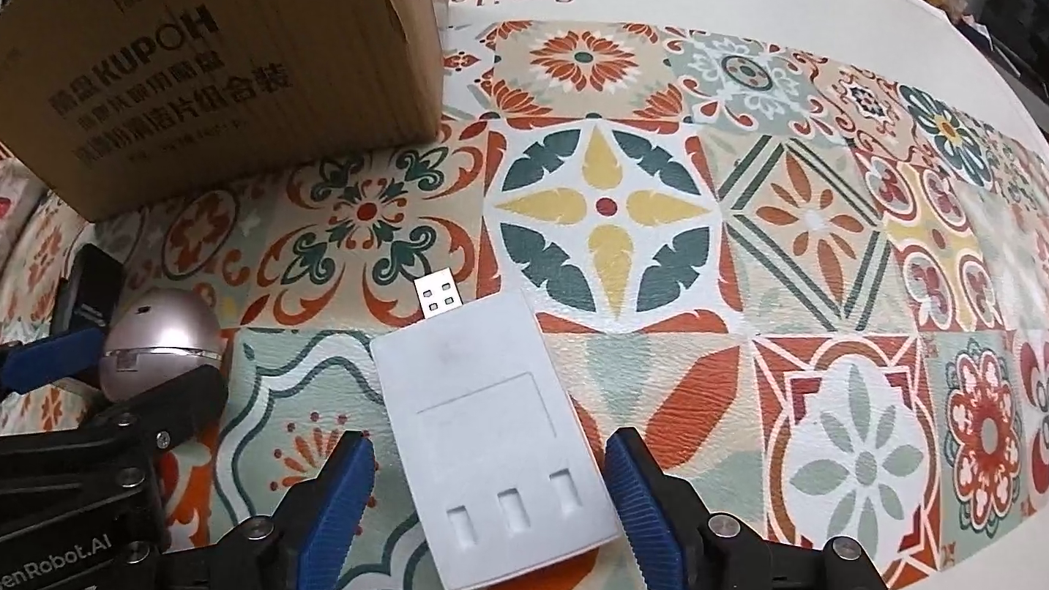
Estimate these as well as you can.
### Which half of the photo should I crop off to remove the part of the cardboard box at pixel column 243, row 13, left or right?
A: right
B: left
B

### Should a centred tool travel away from or towards the right side of the frame to grab the cardboard box at pixel column 243, row 13?
A: away from
B: towards
A

